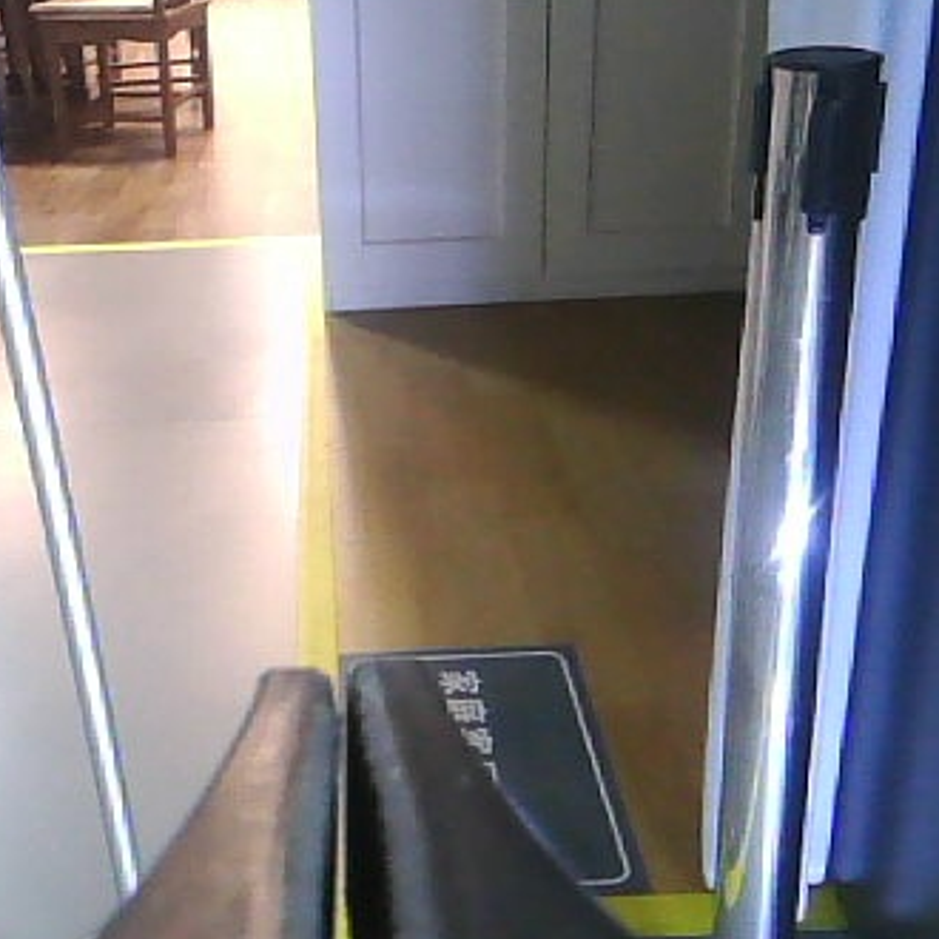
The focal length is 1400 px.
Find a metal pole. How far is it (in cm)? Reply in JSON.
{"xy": [820, 92], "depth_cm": 81.1}
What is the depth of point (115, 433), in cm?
252.6
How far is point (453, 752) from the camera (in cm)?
9.8
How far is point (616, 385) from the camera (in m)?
2.543
